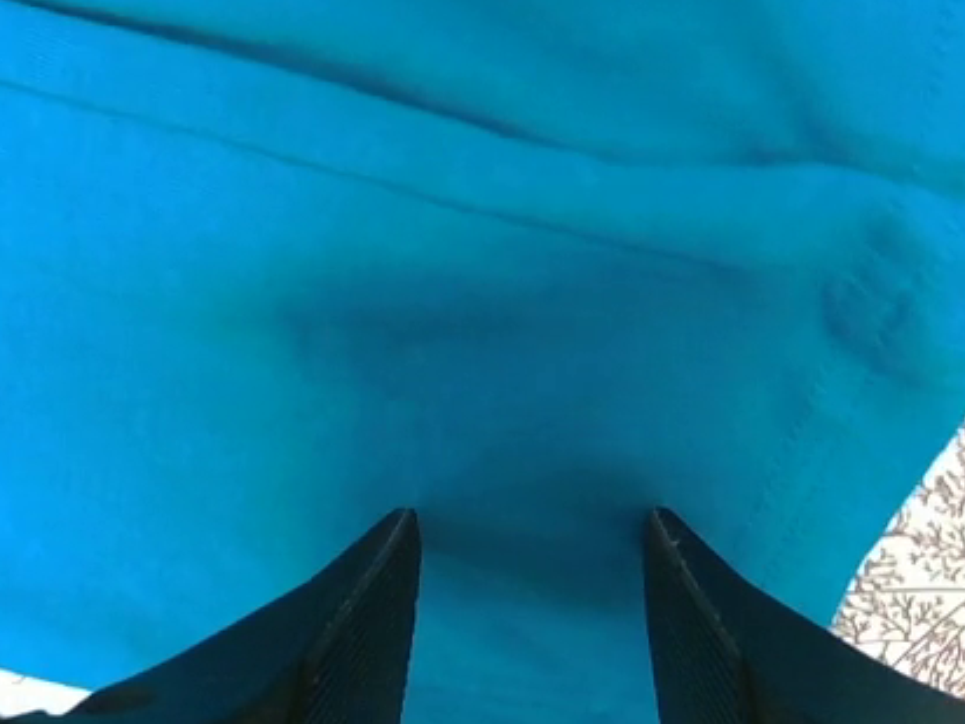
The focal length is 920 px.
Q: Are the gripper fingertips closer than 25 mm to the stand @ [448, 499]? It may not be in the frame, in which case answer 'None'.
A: None
